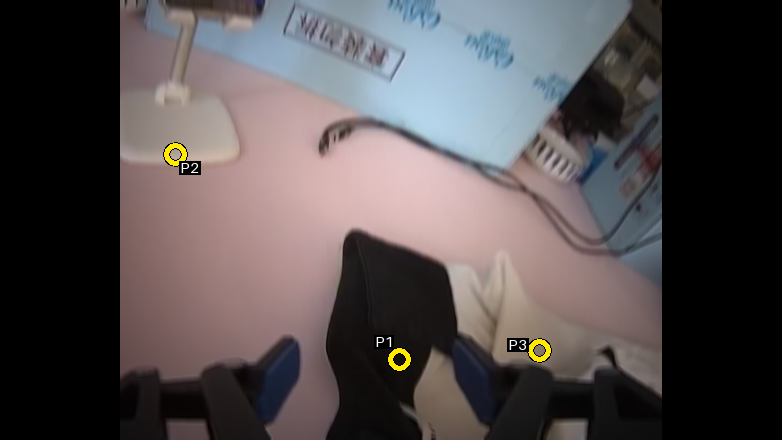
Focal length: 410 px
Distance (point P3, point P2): 30.8 cm
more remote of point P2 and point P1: Point P2
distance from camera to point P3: 29.2 cm
